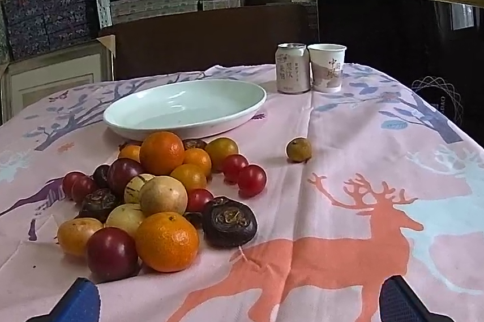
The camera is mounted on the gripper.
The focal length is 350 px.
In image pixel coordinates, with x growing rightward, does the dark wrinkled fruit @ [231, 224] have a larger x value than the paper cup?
no
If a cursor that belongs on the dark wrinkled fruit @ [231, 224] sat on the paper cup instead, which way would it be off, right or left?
right
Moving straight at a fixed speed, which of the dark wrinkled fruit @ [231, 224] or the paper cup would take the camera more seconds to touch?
the paper cup
